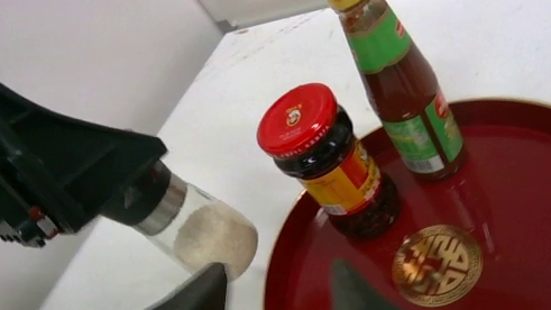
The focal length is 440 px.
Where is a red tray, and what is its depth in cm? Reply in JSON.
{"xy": [550, 194], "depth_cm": 32.6}
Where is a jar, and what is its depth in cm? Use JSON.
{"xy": [305, 130], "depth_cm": 30.2}
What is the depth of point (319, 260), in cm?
41.2
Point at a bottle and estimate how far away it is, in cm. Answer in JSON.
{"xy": [405, 96], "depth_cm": 31.6}
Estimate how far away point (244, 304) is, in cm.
43.9
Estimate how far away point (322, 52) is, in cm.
61.1
